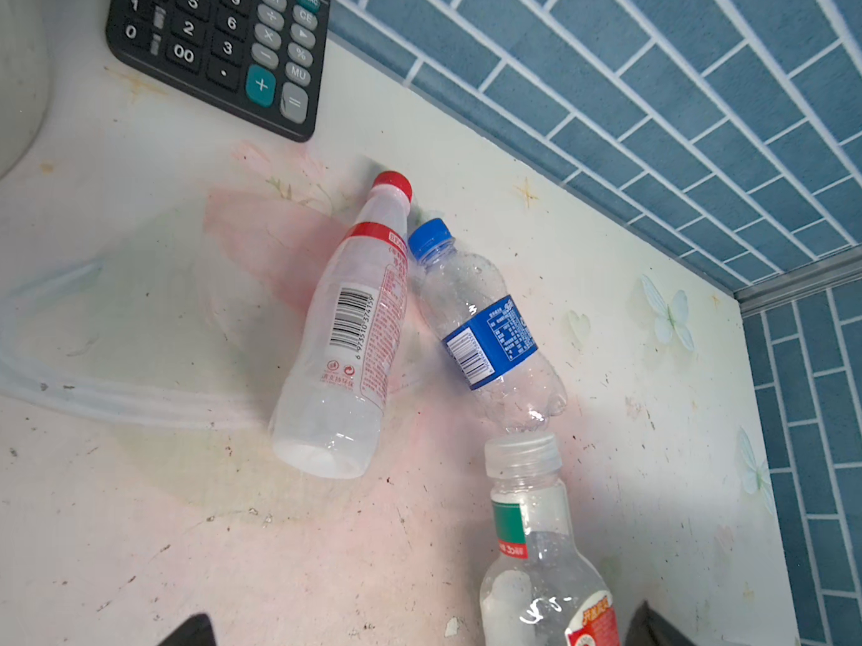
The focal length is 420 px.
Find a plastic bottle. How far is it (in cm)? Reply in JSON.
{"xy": [329, 413], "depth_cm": 21.0}
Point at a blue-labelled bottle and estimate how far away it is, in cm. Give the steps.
Pixel: (465, 303)
Endpoints: (446, 348), (516, 305)
Apparent size = sqrt((516 - 446)^2 + (348 - 305)^2) = 82 px
Physical size ≈ 5.6 cm
Depth = focal length * physical size / apparent size = 420 * 5.6 / 82 = 28.7 cm
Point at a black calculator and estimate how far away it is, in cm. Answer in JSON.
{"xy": [229, 38], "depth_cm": 26.6}
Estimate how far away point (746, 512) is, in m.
0.526
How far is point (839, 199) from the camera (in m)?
0.505
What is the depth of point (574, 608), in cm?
21.2
